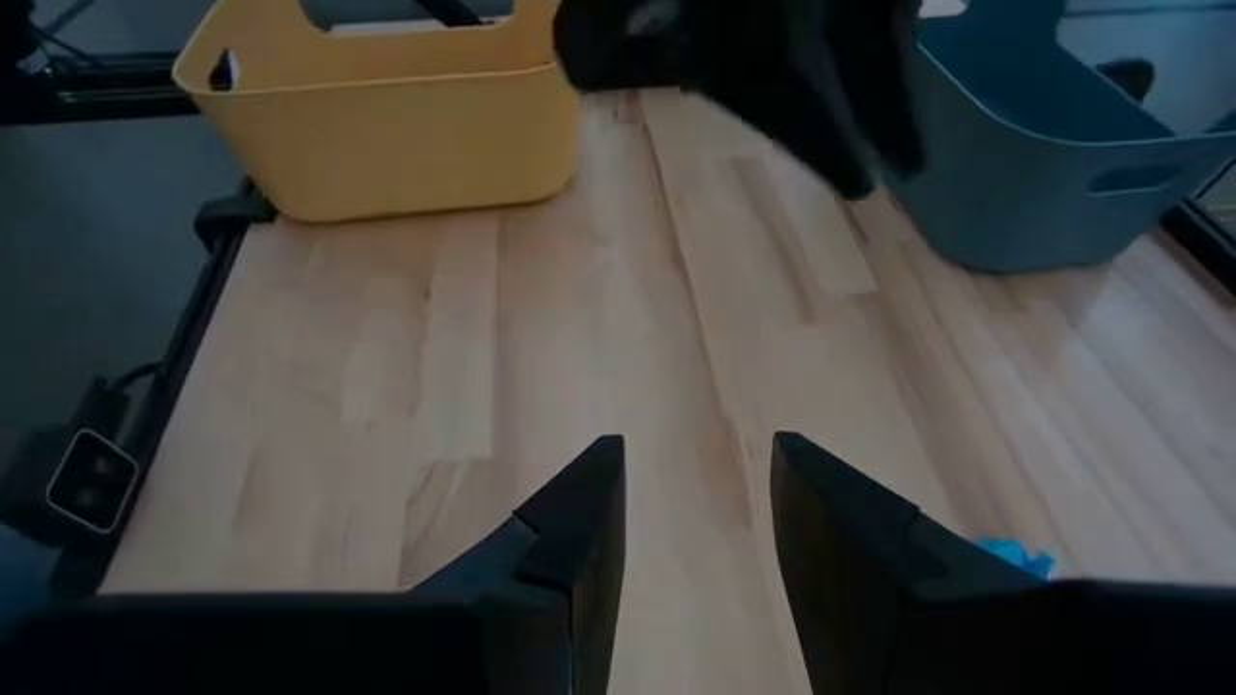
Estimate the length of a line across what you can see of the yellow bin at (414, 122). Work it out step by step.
Real size: about 24.8 cm
Opposite edges: (201, 111), (578, 111)
Size in pixels = 578 - 201 = 377 px
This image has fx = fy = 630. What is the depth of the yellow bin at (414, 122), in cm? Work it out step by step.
Distance = focal length * real size / size in pixels = 630 * 24.8 / 377 = 41.4 cm
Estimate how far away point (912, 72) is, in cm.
23.6
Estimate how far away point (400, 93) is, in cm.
40.6
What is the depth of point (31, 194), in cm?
52.1
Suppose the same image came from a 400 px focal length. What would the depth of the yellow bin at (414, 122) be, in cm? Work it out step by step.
Distance = focal length * real size / size in pixels = 400 * 24.8 / 377 = 26.3 cm
